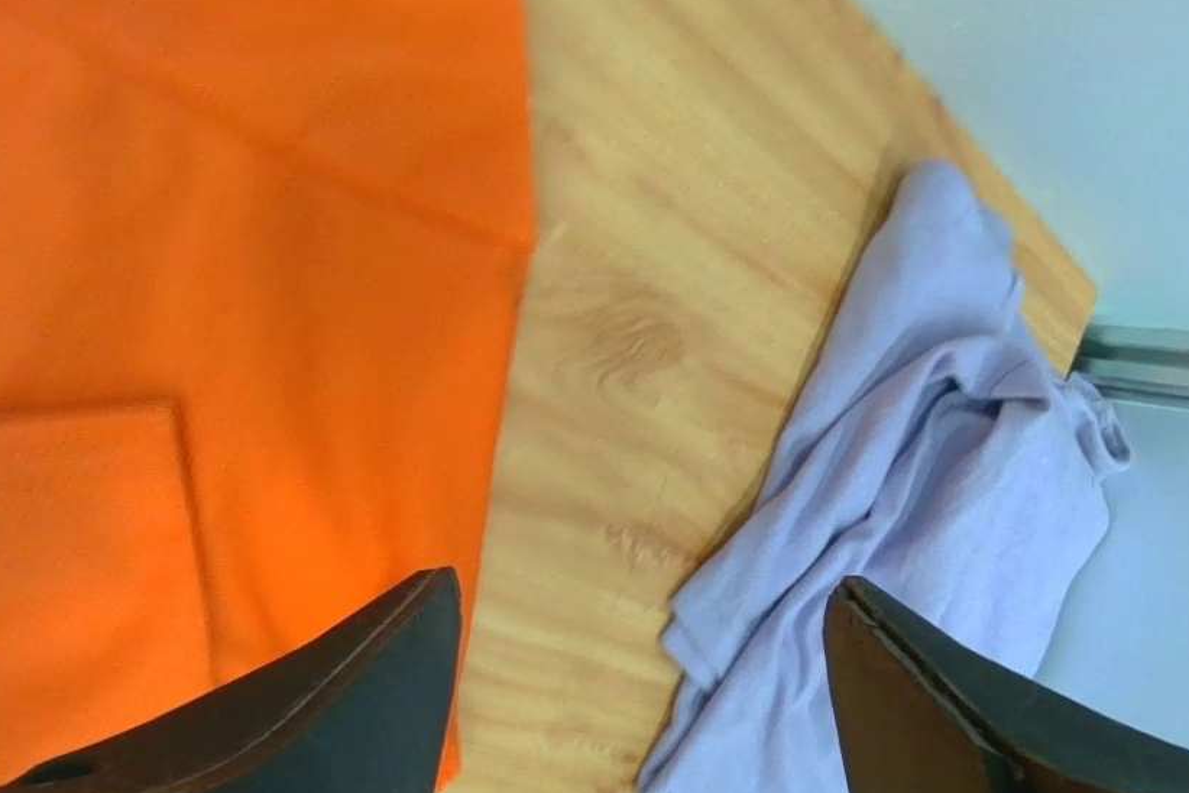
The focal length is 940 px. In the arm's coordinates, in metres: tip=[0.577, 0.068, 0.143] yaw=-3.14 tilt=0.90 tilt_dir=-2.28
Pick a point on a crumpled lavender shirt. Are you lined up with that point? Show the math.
Crumpled lavender shirt: pixel (936, 511)
Spot straight below the gripper: (342, 464)
Gap right in the image ≈ 0.194 m
Gap up in the image ≈ -0.037 m
Image right, in the arm's axes = (cos(yaw), sin(yaw)) = (cos(-3.14), sin(-3.14)) = (-1.000, -0.002)
Image up, in the arm's axes = (-sin(yaw), cos(yaw)) = (0.002, -1.000)
Move = gap right * image right + gap up * image up = 0.194 * (-1.000, -0.002) + (-0.037) * (0.002, -1.000) = (-0.194, 0.037) m
Goal = tip + move = (0.577, 0.068) + (-0.194, 0.037) = (0.383, 0.105) m
Length of the move = sqrt((-0.194)^2 + 0.037^2) = 0.197 m
Lined up (within 0.02 m)? 0.197 >= 0.02, so no
